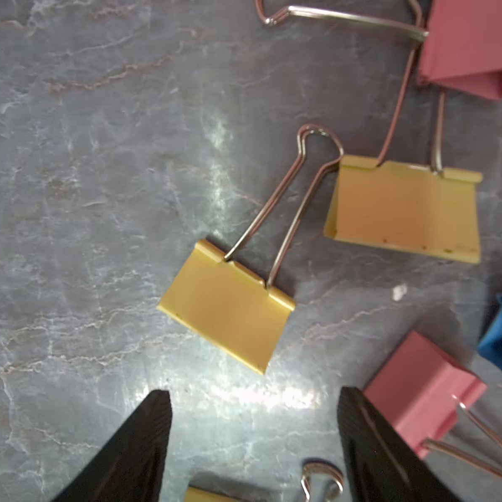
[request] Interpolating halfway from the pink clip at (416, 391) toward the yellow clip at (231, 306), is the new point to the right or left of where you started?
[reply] left
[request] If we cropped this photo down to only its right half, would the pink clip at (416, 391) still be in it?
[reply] yes
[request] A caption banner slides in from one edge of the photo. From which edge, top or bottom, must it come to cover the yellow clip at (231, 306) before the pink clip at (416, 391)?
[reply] top
